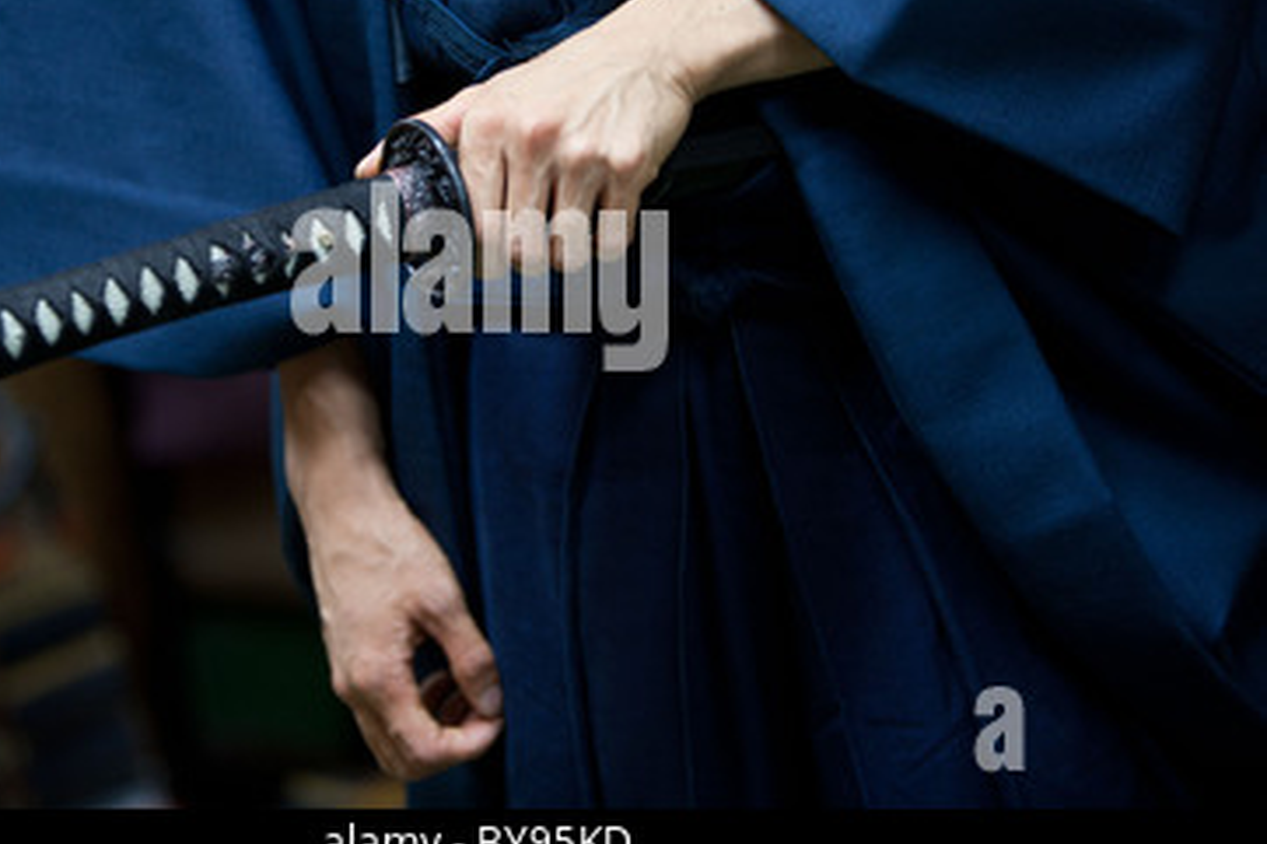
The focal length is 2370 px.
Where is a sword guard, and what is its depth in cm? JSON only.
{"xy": [425, 169], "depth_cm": 98.9}
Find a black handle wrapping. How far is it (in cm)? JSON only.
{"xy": [162, 281], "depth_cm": 95.3}
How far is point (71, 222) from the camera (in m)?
1.123
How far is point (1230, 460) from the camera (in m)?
1.073
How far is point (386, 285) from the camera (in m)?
1.135
